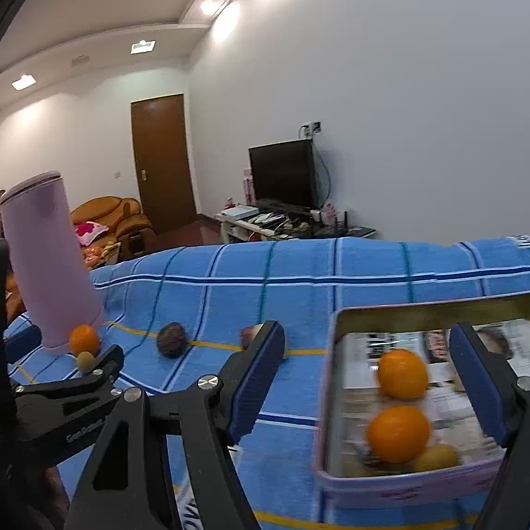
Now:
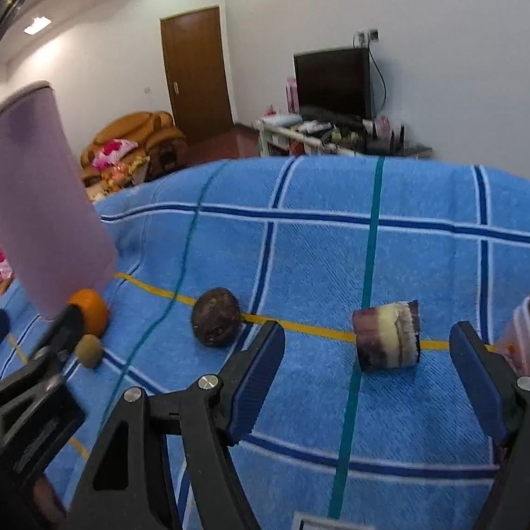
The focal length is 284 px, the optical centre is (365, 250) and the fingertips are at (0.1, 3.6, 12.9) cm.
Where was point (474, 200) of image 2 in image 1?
[327, 261]
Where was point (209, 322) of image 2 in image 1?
[167, 340]
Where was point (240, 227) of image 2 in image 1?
[189, 289]
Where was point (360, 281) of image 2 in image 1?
[256, 317]
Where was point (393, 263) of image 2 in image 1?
[276, 305]
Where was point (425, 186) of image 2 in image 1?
[297, 257]
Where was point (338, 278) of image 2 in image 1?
[243, 316]
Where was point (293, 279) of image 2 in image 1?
[219, 319]
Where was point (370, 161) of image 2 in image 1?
[268, 244]
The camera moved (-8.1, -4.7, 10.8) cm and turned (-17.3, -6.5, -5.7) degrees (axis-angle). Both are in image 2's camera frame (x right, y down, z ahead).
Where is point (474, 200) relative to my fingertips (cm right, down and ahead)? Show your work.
In image 1: (327, 261)
Lens distortion: small
Without the rotation = (327, 261) rotated by (17.3, 6.5, 5.7) degrees = (362, 171)
Disparity in x = 362 - 474 = -112 px
Pixels from centre = 362 - 365 = -3 px
Depth = (focal length · move right - pixels from centre · move ahead) / disparity = (284 · (-8.1) - (-3) · 10.8) / (-112) = (-2300.4 - (-32.4)) / (-112) = -2268 / (-112) = 20.2 cm
Right of the camera ≈ 8.3 cm
Down from the camera ≈ -3.8 cm
Offset = (right, down, depth) - fingertips = (8.3, -3.8, 20.2) - (0.1, 3.6, 12.9) = (8.2, -7.4, 7.3) cm
Between the fingers? no
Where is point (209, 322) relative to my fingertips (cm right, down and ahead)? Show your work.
In image 1: (167, 340)
Lens distortion: too large to triangulate
Estimated depth ≈ 15.4 cm
Right of the camera ≈ -9.7 cm
Down from the camera ≈ 4.5 cm
Offset = (right, down, depth) - fingertips = (-9.7, 4.5, 15.4) - (0.1, 3.6, 12.9) = (-9.8, 0.9, 2.5) cm
Between the fingers? no
